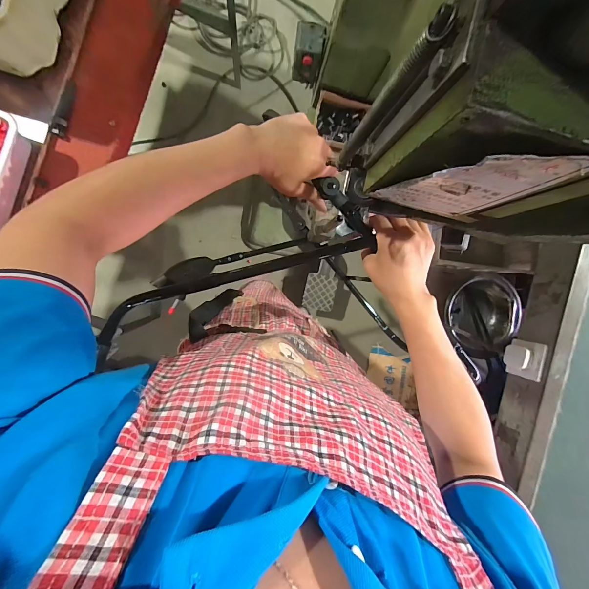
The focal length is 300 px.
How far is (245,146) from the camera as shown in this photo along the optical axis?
1.093ft

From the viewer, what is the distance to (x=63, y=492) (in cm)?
13.3

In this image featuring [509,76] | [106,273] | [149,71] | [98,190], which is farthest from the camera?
[106,273]

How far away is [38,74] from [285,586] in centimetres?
83.8

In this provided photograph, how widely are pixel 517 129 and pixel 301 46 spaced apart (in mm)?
566

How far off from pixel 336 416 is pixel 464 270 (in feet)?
4.716

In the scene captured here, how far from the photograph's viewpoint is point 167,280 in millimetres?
428

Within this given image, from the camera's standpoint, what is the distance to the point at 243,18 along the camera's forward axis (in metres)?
1.316

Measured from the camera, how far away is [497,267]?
1.411 m

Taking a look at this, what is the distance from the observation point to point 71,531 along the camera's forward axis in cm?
12.1

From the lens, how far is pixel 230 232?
138.0cm

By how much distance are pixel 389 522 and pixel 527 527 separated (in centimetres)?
17.2

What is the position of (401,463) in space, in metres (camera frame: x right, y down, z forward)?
(0.080, 0.127, 0.225)

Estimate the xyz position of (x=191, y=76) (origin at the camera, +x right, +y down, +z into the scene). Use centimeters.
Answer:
(-45.8, -96.9, 132.8)

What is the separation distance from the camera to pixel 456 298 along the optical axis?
1490mm

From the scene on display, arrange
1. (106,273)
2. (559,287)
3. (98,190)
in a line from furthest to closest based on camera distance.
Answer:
(106,273) > (559,287) > (98,190)

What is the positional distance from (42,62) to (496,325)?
180.1 centimetres

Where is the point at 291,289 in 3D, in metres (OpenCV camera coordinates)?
(-0.012, -0.023, 1.357)

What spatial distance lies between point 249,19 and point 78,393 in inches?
67.04

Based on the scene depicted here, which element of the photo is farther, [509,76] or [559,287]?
[559,287]

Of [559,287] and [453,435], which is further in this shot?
[559,287]

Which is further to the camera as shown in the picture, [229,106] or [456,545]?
[229,106]

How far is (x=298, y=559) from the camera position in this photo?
5.54 inches
